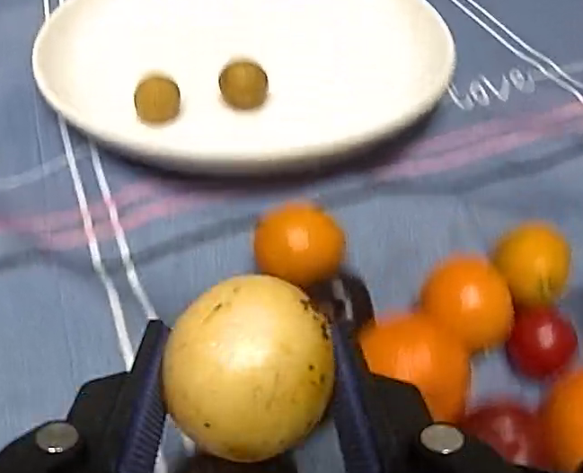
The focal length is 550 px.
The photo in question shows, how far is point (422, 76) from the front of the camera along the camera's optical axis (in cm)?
30.7

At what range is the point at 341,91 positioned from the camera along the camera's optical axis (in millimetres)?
317

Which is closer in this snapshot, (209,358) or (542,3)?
(209,358)

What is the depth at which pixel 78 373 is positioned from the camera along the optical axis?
0.198 meters

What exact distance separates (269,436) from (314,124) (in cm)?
22.3

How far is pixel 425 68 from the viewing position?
1.023 ft

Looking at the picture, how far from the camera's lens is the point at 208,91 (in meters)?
0.310

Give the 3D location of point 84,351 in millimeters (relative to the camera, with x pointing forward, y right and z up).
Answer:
(203, -80, -46)

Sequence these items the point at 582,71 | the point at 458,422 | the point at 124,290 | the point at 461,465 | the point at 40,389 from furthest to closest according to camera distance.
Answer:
the point at 582,71 > the point at 124,290 > the point at 40,389 > the point at 458,422 > the point at 461,465

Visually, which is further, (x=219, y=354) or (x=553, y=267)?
(x=553, y=267)

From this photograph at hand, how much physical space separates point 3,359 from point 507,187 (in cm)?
25.3

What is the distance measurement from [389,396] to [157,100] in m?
0.225

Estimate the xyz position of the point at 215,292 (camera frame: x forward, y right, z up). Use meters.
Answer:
(0.105, -0.015, -0.011)

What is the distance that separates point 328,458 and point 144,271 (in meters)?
0.112

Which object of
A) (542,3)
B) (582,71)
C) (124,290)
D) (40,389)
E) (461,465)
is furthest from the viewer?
(542,3)

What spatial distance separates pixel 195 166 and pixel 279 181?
0.141ft

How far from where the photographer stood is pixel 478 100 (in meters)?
0.322

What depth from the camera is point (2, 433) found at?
17.9 centimetres

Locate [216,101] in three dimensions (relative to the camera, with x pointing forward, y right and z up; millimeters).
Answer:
(305, -42, 76)

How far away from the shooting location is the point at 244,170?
249mm

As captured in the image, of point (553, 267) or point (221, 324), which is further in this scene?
point (553, 267)

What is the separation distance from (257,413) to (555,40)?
0.388 metres

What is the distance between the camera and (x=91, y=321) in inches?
8.23
